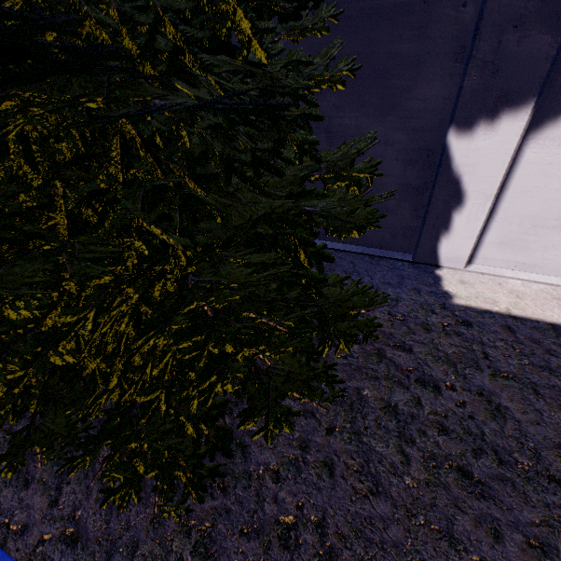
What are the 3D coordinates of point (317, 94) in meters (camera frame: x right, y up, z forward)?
(0.63, 3.19, 5.05)

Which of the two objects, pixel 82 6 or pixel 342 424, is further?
pixel 342 424

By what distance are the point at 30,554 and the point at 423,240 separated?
730cm

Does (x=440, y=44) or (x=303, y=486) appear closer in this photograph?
(x=303, y=486)

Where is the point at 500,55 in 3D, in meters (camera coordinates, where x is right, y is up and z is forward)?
(2.82, 2.89, 3.81)

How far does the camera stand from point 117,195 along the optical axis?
2.49 m

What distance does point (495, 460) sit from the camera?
3.68 m

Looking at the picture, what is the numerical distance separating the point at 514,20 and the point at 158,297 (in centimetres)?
531

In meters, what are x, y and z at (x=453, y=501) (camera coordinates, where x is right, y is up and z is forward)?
(1.94, -2.48, 3.43)

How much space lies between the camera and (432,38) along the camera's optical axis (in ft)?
13.4

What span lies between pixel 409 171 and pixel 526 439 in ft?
14.1

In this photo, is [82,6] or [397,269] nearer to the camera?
[82,6]

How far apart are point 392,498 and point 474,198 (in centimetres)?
463

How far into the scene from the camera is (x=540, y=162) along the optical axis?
4.58 m

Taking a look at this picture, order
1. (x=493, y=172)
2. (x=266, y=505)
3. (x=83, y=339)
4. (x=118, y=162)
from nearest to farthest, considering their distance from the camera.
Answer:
(x=118, y=162) → (x=83, y=339) → (x=266, y=505) → (x=493, y=172)

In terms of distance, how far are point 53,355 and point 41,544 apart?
84.6 inches

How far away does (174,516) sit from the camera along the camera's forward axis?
2.94 meters

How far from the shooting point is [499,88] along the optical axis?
4.02 metres

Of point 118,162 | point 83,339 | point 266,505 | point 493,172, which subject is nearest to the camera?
point 118,162

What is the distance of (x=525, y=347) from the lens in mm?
4734

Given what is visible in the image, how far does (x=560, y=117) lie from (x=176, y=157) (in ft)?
17.0

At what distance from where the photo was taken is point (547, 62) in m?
3.71

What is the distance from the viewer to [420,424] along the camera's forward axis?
159 inches
